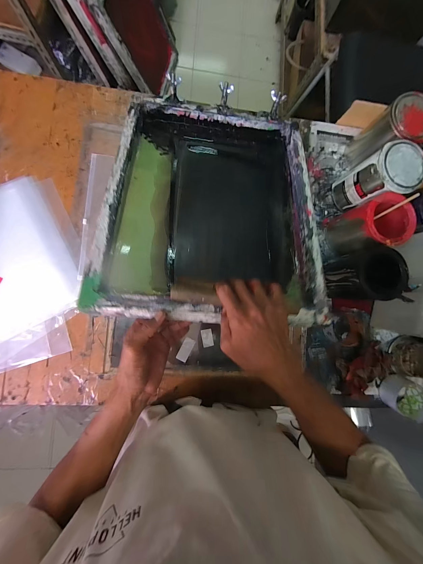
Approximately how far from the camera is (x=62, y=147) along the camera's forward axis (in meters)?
0.524

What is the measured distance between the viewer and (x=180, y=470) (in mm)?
252

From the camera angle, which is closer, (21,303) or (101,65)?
(21,303)

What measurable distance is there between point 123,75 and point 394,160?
133.8 centimetres

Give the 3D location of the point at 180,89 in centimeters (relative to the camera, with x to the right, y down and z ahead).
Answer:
(-17.8, -110.6, 129.1)

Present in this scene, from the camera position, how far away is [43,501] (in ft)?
0.914

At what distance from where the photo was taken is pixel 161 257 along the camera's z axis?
1.349 ft

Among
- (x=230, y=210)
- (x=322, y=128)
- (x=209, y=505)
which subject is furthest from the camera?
(x=322, y=128)

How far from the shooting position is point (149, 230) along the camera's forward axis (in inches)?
16.76

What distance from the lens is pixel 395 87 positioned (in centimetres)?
70.3

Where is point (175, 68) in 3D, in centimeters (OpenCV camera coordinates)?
(-20.4, -122.5, 128.8)

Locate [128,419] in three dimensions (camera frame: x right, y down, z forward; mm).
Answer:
(-117, 195, 317)

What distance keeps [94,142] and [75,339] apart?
0.465 metres

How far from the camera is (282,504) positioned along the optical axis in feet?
0.692

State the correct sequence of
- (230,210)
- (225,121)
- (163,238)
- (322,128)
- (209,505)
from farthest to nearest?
(322,128) > (225,121) > (230,210) > (163,238) > (209,505)

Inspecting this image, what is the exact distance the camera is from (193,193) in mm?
472

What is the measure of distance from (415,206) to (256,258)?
35.3cm

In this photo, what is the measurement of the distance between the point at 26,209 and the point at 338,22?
124.1 centimetres

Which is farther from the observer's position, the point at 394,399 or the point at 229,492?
the point at 394,399

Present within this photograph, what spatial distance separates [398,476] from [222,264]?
0.369 metres

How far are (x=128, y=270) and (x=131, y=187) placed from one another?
0.180 meters

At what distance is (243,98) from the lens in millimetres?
1362

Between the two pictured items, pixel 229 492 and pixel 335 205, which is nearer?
pixel 229 492
